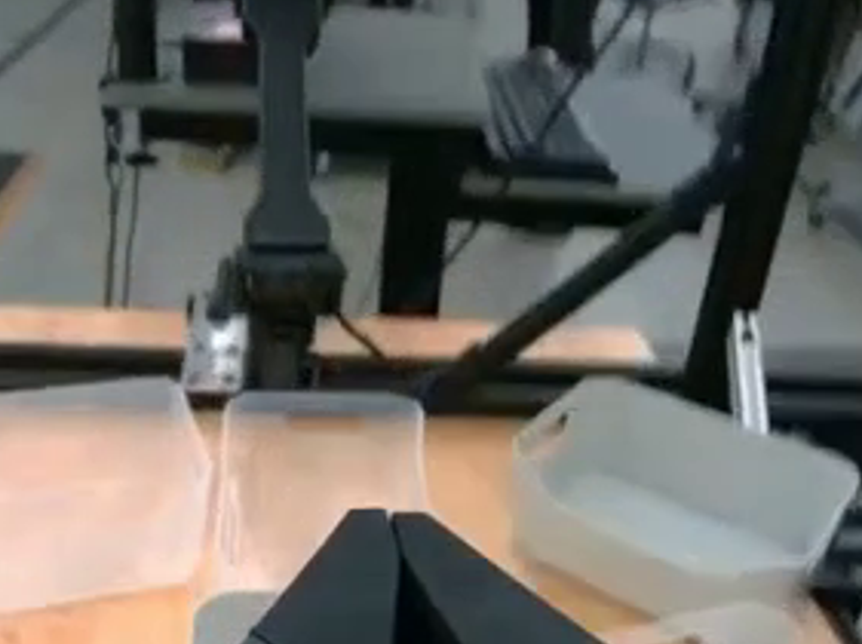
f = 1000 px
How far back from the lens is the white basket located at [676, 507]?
Measured from the camera, the white basket located at [676, 507] is 72.8 centimeters away.
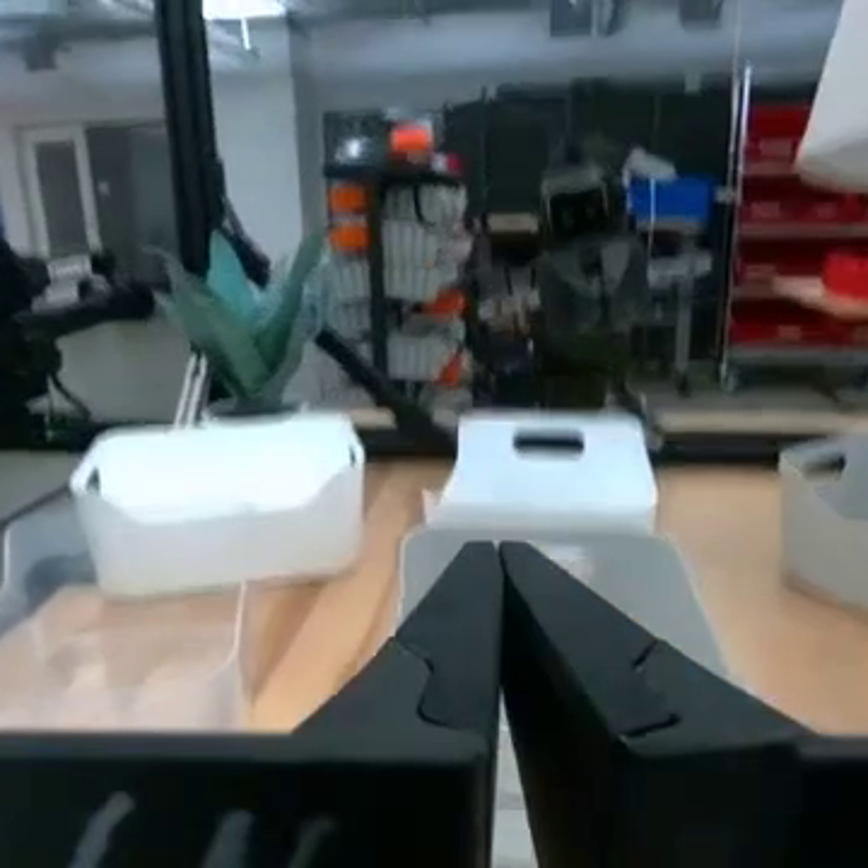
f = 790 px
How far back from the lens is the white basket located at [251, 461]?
Measured from the camera, the white basket located at [251, 461] is 60.5 centimeters away.
